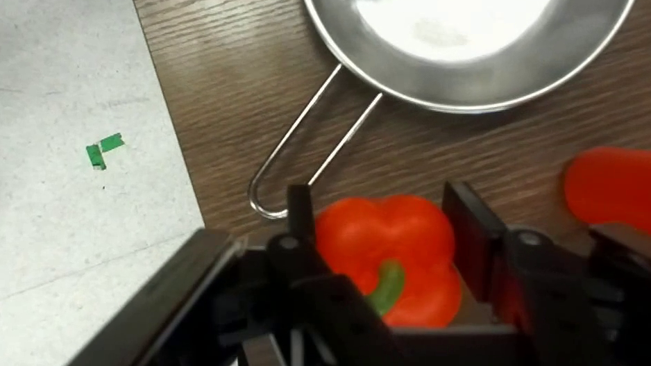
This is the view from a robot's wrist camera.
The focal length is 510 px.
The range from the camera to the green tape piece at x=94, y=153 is 94 centimeters.
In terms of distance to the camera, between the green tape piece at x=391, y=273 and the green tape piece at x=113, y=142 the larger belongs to the green tape piece at x=113, y=142.
